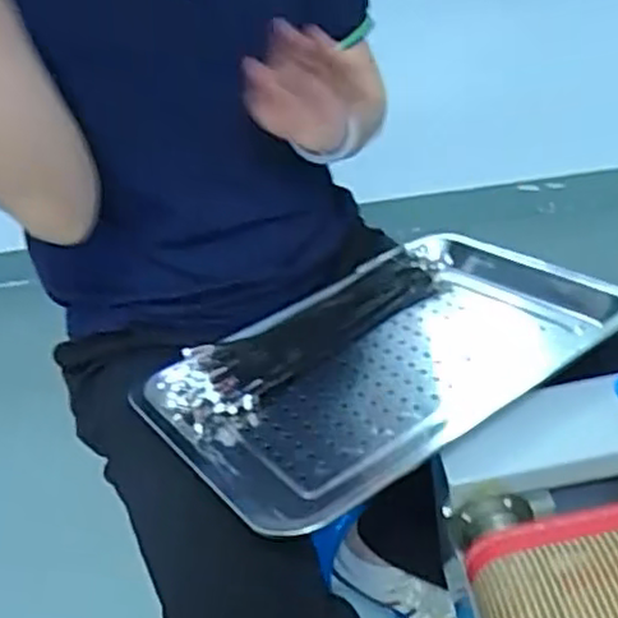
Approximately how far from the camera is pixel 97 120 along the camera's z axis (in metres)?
0.741

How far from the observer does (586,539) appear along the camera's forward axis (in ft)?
1.645

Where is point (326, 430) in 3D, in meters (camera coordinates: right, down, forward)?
(0.016, 0.102, 0.637)

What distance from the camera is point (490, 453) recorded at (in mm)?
564

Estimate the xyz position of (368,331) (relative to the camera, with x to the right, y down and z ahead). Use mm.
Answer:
(60, 23, 746)

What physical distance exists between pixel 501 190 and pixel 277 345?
1.378 m

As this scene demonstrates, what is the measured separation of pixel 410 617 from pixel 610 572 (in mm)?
510

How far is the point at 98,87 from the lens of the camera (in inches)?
28.52

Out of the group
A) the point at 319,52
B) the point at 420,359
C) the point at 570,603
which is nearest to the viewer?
the point at 570,603

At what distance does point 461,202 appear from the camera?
2.003 metres

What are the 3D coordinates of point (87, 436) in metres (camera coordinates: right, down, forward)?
(-0.217, 0.129, 0.791)

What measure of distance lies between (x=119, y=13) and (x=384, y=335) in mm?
373

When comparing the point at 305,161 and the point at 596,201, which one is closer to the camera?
the point at 305,161

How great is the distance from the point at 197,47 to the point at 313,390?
1.083 ft

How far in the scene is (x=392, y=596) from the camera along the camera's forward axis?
36.07 inches

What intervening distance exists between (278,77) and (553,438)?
36.6 cm

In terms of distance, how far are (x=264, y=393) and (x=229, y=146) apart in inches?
10.00

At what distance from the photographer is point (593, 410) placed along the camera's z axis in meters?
0.579

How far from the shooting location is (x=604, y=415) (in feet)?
1.879

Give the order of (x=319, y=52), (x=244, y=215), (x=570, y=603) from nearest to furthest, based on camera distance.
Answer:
1. (x=570, y=603)
2. (x=319, y=52)
3. (x=244, y=215)

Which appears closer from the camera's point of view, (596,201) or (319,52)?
(319,52)

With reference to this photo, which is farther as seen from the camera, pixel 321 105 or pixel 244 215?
pixel 244 215

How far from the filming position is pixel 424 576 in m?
0.881
